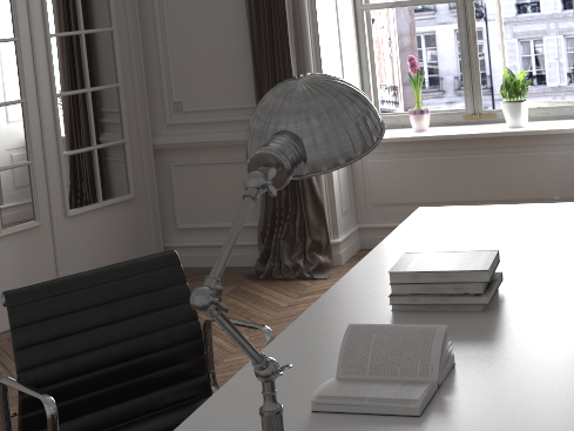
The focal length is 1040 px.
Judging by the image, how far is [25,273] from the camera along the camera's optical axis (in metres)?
5.77

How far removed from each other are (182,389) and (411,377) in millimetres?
875

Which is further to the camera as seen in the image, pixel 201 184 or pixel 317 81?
pixel 201 184

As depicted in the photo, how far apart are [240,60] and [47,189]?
1.32 metres

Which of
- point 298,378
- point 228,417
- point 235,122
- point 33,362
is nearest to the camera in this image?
point 228,417

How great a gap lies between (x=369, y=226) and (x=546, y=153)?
3.91 ft

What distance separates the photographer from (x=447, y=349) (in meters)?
2.25

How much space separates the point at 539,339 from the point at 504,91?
3.88 m

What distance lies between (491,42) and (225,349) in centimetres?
509

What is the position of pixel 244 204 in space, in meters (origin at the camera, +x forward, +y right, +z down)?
(1.44, -0.06, -0.02)

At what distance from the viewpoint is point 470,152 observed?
6163mm

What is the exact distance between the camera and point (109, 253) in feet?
20.5

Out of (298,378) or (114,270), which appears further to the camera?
(114,270)

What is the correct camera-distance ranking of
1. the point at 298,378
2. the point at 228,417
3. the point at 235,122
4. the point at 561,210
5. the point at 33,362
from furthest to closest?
the point at 235,122, the point at 561,210, the point at 33,362, the point at 298,378, the point at 228,417

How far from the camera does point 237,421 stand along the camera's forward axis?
2.15 meters

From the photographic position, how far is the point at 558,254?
3060mm

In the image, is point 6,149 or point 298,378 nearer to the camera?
point 298,378

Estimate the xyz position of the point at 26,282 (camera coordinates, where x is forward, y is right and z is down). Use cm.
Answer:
(578, -138, 34)

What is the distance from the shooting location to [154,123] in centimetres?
649

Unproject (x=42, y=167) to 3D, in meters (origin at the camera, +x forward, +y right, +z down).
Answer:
(5.81, -1.33, -0.27)

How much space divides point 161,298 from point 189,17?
3693 mm

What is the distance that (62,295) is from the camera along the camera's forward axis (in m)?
2.72

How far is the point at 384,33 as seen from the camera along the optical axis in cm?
929
